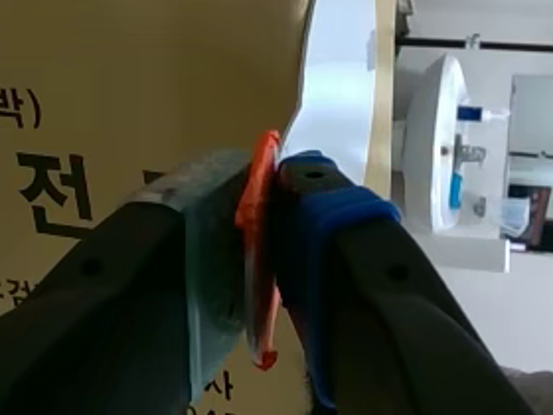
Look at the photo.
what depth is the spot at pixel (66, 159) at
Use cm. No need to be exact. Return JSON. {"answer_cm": 16}
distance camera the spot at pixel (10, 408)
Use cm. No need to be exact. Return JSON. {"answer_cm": 7}
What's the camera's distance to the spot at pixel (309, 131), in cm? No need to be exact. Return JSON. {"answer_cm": 14}
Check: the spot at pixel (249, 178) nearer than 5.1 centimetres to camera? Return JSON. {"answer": false}
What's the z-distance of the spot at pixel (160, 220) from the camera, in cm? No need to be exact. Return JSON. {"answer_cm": 10}
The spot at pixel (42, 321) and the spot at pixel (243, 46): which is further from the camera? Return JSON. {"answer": "spot at pixel (243, 46)"}
